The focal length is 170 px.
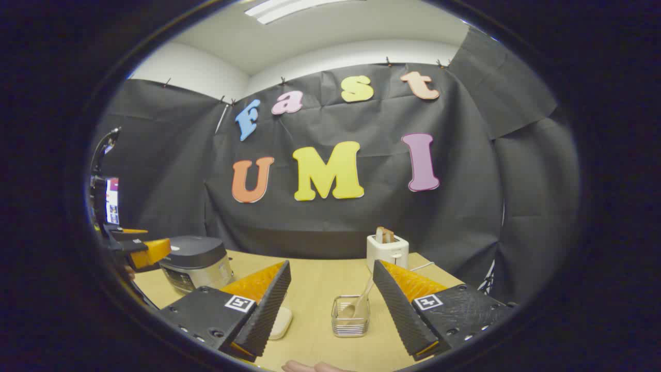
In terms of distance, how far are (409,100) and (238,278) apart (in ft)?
4.09

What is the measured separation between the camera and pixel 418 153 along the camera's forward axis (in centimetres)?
66.2

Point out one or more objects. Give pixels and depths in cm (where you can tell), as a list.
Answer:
- holder (350, 315)
- table (320, 289): 50.2 cm
- cooker (196, 261): 30.5 cm
- toaster (387, 250): 50.3 cm

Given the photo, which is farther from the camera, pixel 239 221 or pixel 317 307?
pixel 239 221

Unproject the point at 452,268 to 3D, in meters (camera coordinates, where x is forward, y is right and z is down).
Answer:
(0.585, 0.601, 0.372)

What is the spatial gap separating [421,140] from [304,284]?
0.84m

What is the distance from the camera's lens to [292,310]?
0.36 metres

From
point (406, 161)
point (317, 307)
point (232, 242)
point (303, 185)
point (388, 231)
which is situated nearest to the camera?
point (317, 307)

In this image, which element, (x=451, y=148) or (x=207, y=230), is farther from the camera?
(x=207, y=230)

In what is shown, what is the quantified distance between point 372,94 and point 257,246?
1196 mm

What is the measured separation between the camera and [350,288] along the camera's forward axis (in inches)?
19.68

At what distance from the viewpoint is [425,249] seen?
69.3cm

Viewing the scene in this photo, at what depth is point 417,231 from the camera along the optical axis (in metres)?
0.70

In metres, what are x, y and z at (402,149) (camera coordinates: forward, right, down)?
(0.693, 0.342, -0.265)

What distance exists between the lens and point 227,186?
1.02 meters

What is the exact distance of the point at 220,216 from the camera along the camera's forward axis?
1.03 m

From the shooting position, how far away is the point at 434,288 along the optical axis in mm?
80

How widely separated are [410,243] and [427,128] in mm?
631
